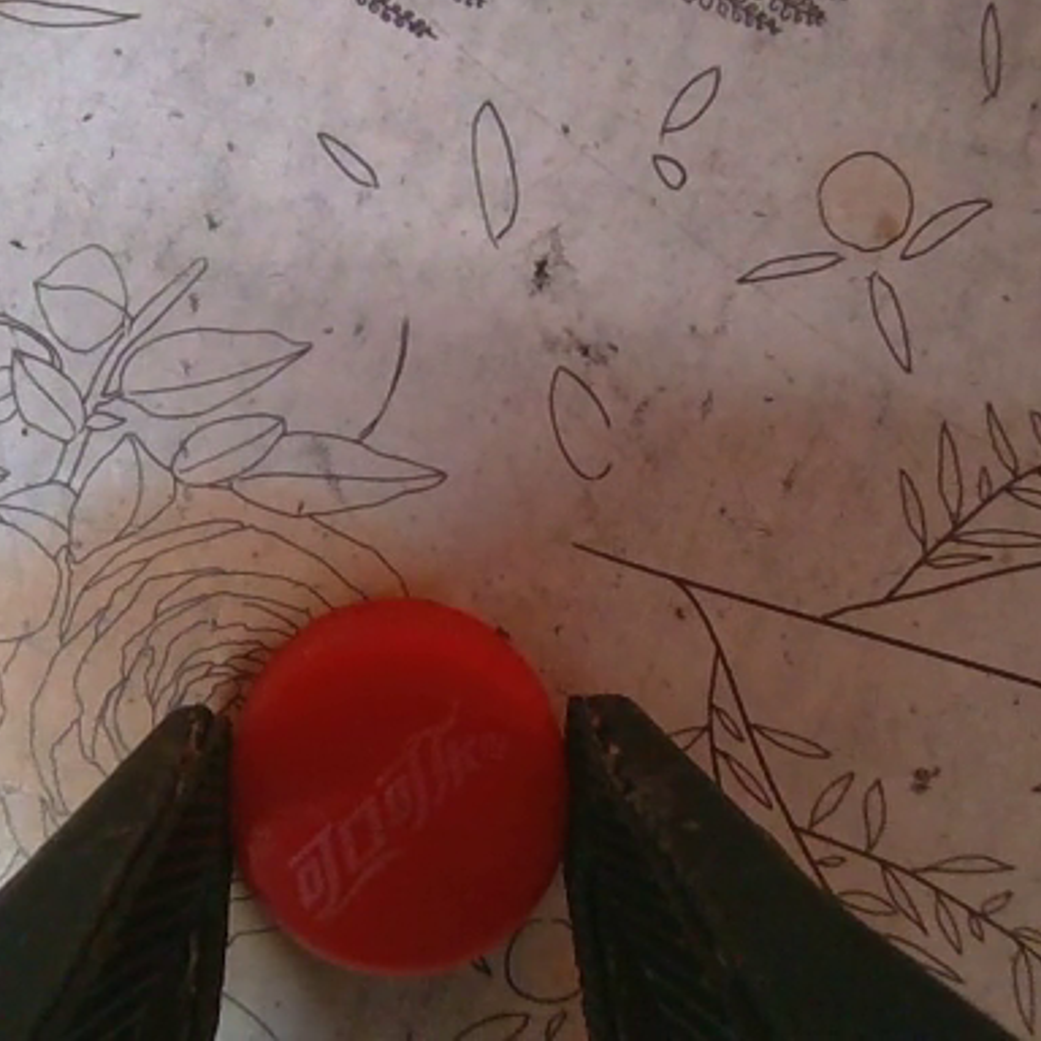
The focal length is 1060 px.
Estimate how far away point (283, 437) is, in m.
0.098
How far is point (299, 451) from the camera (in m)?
0.098
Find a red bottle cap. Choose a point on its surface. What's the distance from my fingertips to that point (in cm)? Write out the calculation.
Where the fingertips would meet: pixel (400, 753), depth ≈ 9.6 cm
Red bottle cap: pixel (397, 792), depth ≈ 8.8 cm
Ahead = object depth - fingertip depth = 8.8 - 9.6 = -0.8 cm
Right of the fingertips ≈ 0.0 cm
Down from the fingertips ≈ 0.1 cm
Total distance = sqrt(ahead^2 + right^2 + down^2) = sqrt((-0.8)^2 + 0.0^2 + 0.1^2) = 0.8 cm
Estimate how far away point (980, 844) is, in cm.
9.7
